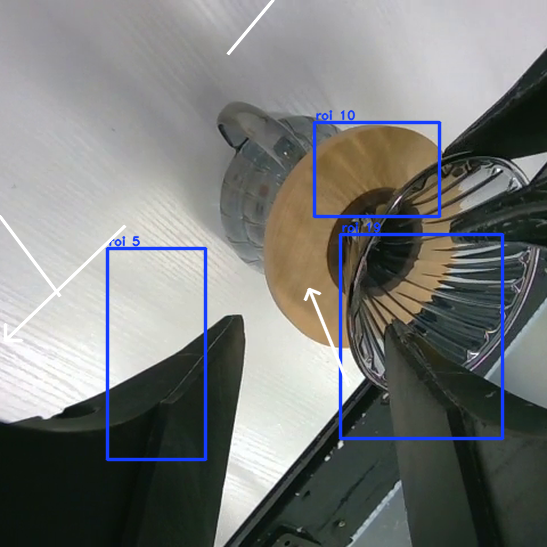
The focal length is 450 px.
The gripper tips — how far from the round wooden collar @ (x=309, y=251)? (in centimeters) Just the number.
7.3
